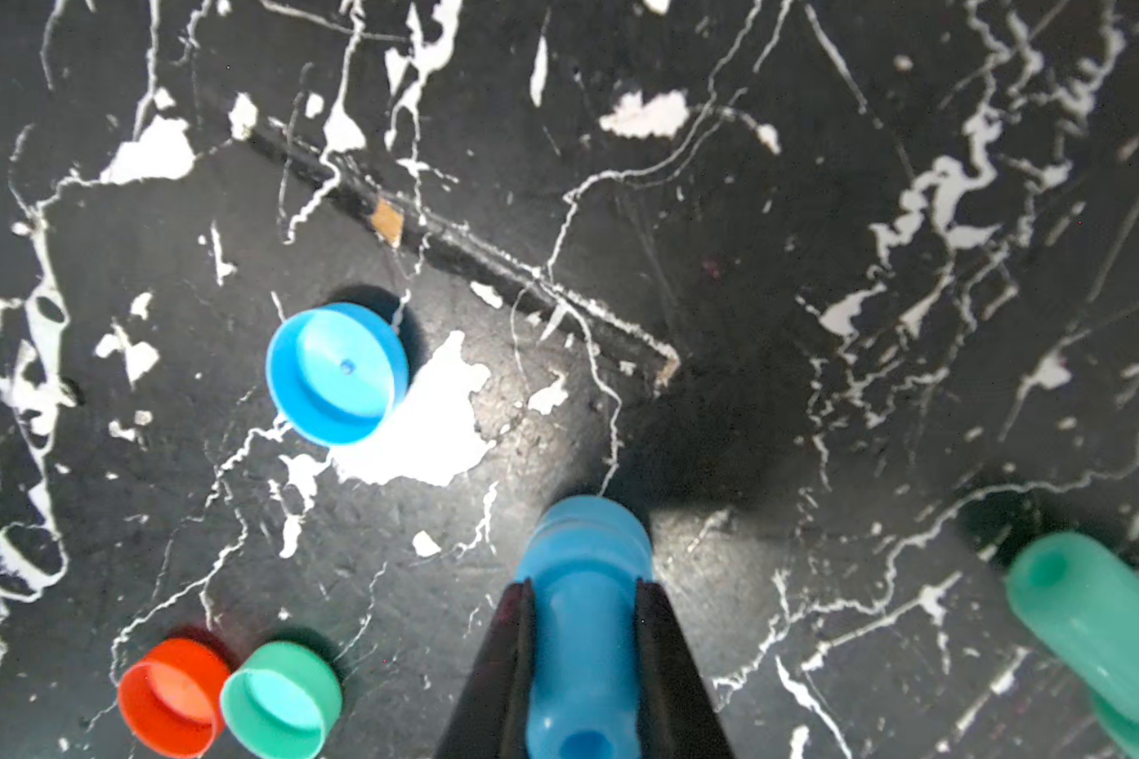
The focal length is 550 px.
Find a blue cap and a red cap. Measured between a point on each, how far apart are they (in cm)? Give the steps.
Blue cap: at (337, 368), depth ≈ 10.8 cm
Red cap: at (168, 692), depth ≈ 13.8 cm
Offset across the image ≈ 9.8 cm
Depth offset = 13.8 - 10.8 = 3.0 cm
Straight-line distance = sqrt(offset across the image^2 + depth offset^2) = sqrt(9.8^2 + 3.0^2) = 10.2 cm
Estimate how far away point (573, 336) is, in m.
0.102
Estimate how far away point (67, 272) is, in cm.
11.5
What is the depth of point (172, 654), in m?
0.133
